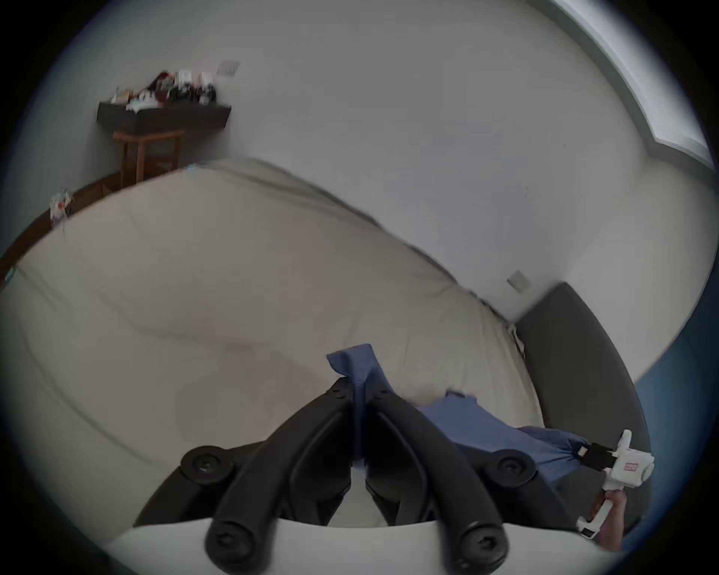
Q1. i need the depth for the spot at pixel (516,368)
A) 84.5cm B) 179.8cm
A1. A

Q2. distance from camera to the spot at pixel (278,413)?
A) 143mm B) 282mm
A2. B

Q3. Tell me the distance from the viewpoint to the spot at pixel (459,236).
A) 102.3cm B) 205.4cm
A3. A

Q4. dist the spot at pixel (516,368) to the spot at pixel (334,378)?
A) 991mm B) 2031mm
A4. A

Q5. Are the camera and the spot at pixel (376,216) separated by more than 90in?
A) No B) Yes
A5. A

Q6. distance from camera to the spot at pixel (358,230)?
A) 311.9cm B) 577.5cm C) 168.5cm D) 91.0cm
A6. D

